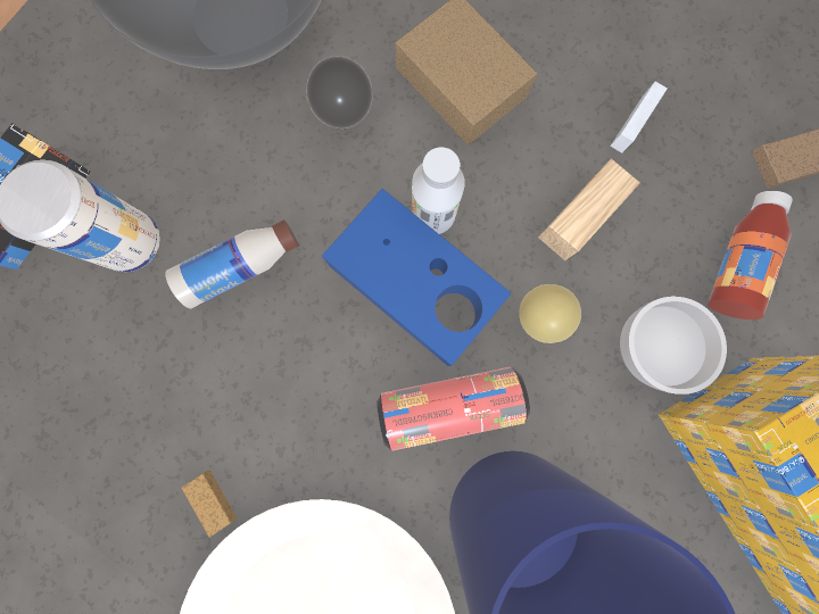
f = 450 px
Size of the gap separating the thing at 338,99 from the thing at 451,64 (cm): 4
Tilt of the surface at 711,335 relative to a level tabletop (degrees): 83
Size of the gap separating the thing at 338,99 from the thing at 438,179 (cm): 9
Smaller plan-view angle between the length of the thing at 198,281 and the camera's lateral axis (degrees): 28
